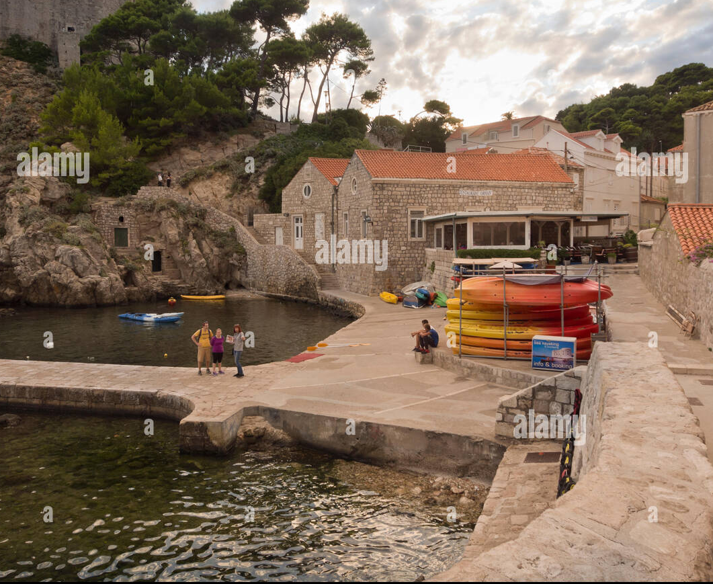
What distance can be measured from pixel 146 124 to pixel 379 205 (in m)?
23.7

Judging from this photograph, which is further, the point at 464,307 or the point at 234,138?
the point at 234,138

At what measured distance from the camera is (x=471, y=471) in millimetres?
8763

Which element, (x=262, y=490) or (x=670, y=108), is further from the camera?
(x=670, y=108)

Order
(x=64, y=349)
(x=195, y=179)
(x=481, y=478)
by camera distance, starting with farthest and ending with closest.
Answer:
(x=195, y=179) > (x=64, y=349) > (x=481, y=478)

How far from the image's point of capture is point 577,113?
6516 centimetres

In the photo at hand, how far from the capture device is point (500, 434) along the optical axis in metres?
8.79

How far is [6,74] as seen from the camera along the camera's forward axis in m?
51.1

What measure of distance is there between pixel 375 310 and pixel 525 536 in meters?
20.9

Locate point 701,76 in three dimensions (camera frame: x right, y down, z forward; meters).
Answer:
(33.87, -21.22, 56.88)

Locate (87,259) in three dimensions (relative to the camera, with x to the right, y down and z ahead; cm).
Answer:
(-1468, -176, 3133)

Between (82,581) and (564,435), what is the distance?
21.6 ft

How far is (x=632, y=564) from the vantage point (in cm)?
280

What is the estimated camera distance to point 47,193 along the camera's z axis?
35.3m

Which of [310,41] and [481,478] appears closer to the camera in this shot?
[481,478]

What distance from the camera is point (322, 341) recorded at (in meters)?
17.3

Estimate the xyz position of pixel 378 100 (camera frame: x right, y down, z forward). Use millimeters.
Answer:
(2106, -18881, 56749)

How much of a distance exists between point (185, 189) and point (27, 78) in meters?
23.3

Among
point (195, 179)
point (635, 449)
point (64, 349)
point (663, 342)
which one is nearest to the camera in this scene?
point (635, 449)

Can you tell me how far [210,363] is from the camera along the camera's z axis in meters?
16.7

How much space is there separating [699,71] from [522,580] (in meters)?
67.6

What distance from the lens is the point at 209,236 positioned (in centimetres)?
3687
